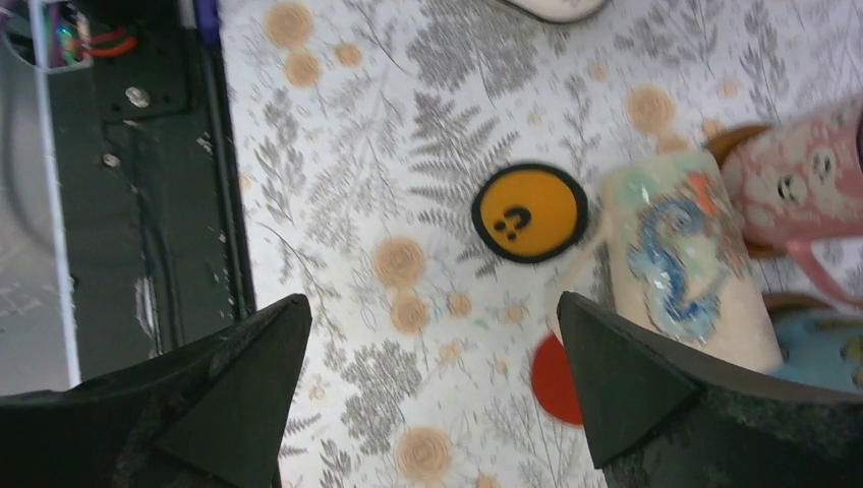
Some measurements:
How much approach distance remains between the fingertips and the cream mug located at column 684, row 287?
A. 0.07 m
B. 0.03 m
A
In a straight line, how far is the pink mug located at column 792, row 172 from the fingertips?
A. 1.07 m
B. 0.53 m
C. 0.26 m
C
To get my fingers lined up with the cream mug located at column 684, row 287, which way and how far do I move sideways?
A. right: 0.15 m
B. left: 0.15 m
A
